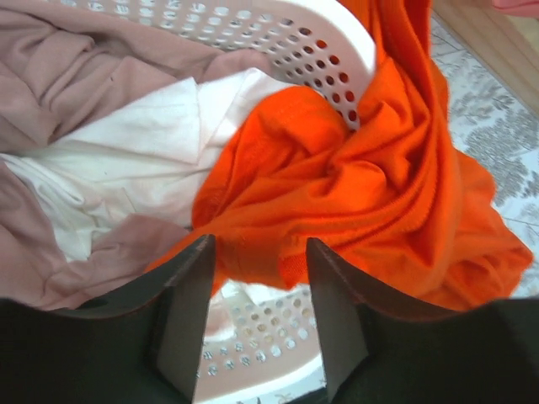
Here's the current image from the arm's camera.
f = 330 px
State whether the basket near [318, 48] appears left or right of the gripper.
Right, I think.
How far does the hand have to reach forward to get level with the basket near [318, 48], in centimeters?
Estimated 10.5 centimeters.
